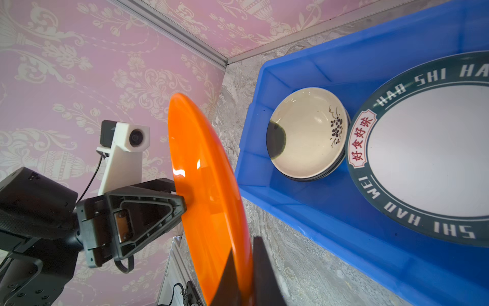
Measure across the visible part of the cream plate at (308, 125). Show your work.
True size ≈ 15.4 cm
Edges: (300, 179), (313, 87)
Size in the image = √((313 - 300)² + (179 - 87)²) = 93 px
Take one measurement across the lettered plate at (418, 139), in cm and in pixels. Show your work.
True size ≈ 17.8 cm
Edges: (417, 66), (417, 231)
Size in the image = 231 - 66 = 165 px
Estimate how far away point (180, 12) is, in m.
0.51
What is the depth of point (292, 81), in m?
0.36
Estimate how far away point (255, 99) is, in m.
0.34
